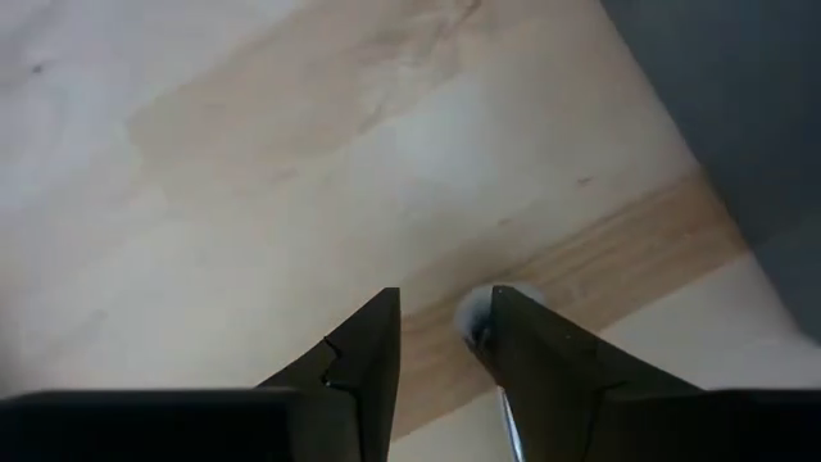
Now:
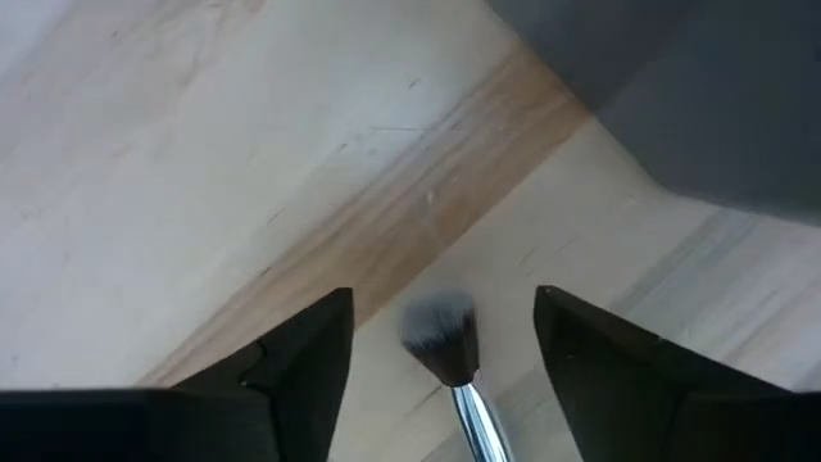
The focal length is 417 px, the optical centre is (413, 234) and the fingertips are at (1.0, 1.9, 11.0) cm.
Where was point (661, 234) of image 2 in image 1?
[794, 380]
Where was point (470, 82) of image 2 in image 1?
[639, 194]
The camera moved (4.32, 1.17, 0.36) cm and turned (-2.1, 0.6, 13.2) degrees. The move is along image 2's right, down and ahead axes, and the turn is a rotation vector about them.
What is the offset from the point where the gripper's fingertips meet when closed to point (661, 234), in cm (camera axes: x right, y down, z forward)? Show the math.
Match in image 1: (794, 380)
Lens distortion: small
With the camera's turn undone = (794, 380) rotated by (2.1, -0.6, -13.2) degrees = (804, 274)
Shift in x = 804 − 661 = 143 px
Pixels from centre = 804 − 413 = 391 px
Depth = (focal length × move right − pixels from centre × move ahead) / shift = (417 × 4.32 − 391 × 0.36) / 143 = (1801.44 − 140.76) / 143 = 1660.68 / 143 = 11.6 cm
Right of the camera = (x − centre x) × depth / focal length = (661 − 413) × 11.6 / 417 = 6.9 cm
Down from the camera = (y − centre y) × depth / focal length = (234 − 234) × 11.6 / 417 = 0.0 cm
Offset = (right, down, depth) − fingertips = (6.9, 0.0, 11.6) − (1.0, 1.9, 11.0) = (5.9, -1.9, 0.6) cm
Is that point where the fingertips would close? no
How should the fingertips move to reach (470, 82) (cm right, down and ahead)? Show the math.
Match in image 1: (639, 194)
Lens distortion: small
With the camera's turn undone = (639, 194) rotated by (2.1, -0.6, -13.2) degrees = (618, 129)
Shift in x = 618 − 470 = 148 px
Pixels from centre = 618 − 413 = 205 px
Depth = (focal length × move right − pixels from centre × move ahead) / shift = (417 × 4.32 − 205 × 0.36) / 148 = (1801.44 − 73.8) / 148 = 1727.64 / 148 = 11.7 cm
Right of the camera = (x − centre x) × depth / focal length = (470 − 413) × 11.7 / 417 = 1.6 cm
Down from the camera = (y − centre y) × depth / focal length = (82 − 234) × 11.7 / 417 = -4.3 cm
Offset = (right, down, depth) − fingertips = (1.6, -4.3, 11.7) − (1.0, 1.9, 11.0) = (0.6, -6.2, 0.7) cm
Is that point where the fingertips would close? no
